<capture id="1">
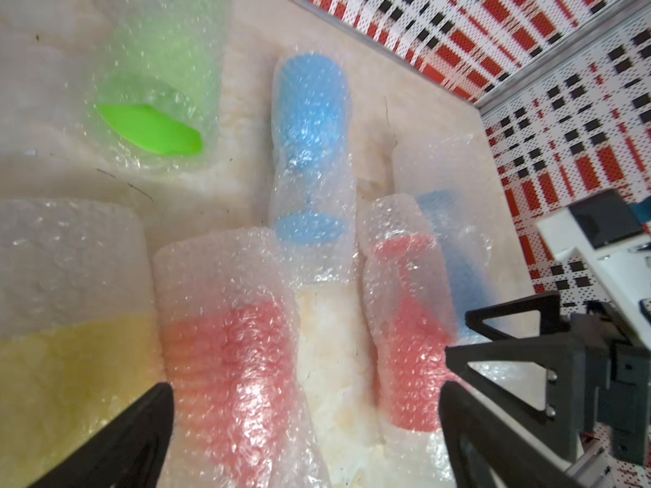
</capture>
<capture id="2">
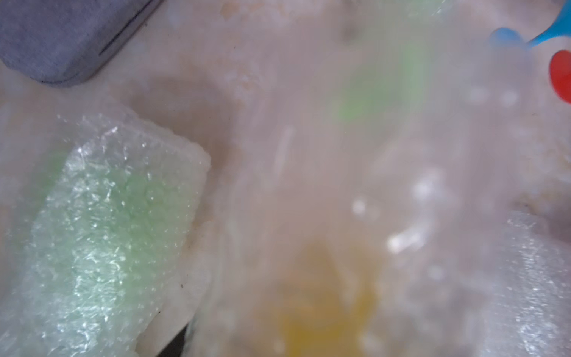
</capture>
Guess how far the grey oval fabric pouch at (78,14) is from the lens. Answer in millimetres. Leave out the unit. 206
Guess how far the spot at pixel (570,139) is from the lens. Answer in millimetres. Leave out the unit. 335
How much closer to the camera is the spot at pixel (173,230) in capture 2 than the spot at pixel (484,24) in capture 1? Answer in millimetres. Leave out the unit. 396
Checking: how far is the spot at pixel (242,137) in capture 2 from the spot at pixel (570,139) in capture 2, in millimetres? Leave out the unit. 458
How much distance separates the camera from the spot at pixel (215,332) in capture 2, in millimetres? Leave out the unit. 87
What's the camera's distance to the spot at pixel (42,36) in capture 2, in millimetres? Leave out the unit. 203
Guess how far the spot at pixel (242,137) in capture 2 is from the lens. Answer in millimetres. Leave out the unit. 254
